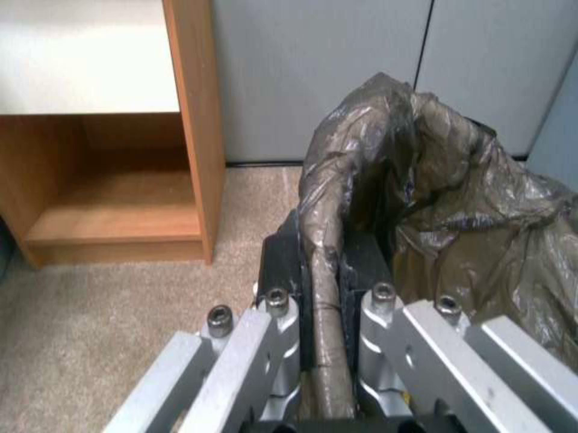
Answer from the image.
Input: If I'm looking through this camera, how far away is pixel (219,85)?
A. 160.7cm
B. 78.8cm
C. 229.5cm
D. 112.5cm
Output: B
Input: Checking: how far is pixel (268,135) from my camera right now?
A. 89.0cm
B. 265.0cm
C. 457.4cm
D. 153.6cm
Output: A
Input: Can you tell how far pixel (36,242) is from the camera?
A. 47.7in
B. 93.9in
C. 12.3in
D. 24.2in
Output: D
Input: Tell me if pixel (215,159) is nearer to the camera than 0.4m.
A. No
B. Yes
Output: A
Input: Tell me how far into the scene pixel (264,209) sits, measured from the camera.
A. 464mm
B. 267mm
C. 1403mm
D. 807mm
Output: D
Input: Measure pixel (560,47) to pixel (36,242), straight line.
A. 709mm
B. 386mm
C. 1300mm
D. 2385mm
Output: C
